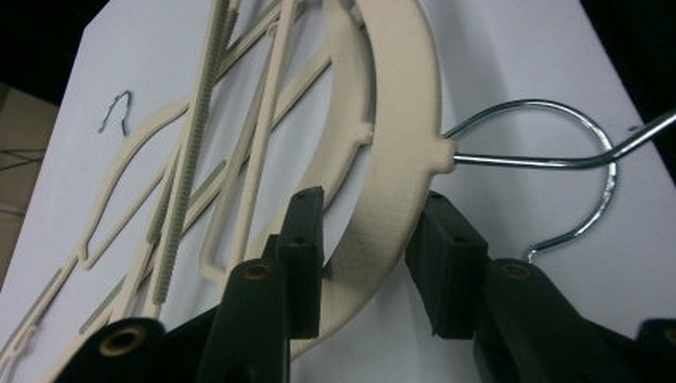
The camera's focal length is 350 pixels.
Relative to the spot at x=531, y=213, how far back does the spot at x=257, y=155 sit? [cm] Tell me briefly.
Roughly 5.8 cm farther from the camera.
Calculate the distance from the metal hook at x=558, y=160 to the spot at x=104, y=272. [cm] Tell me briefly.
~27.1 cm
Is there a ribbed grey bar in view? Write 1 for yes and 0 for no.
1
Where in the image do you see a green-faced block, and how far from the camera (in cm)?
This image doesn't seem to have a green-faced block in it.
